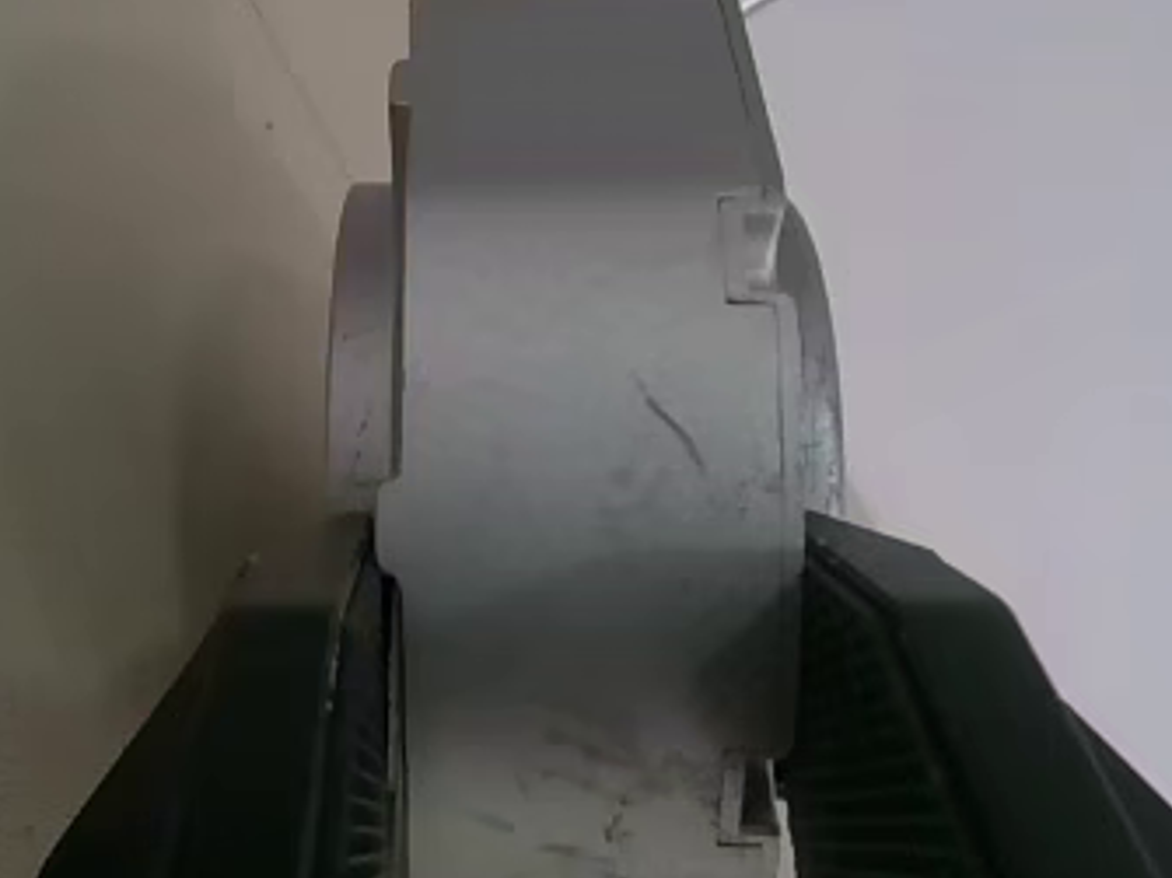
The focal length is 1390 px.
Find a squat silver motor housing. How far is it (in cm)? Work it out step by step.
Pixel: (579, 355)
Endpoints: (334, 489), (837, 489)
Apparent span = 837 - 334 = 503 px
Actual span: about 3.4 cm
Distance = focal length * actual span / apparent span = 1390 * 3.4 / 503 = 9.4 cm
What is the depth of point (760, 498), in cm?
8.5
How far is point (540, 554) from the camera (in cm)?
8.5
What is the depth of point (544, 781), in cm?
8.9
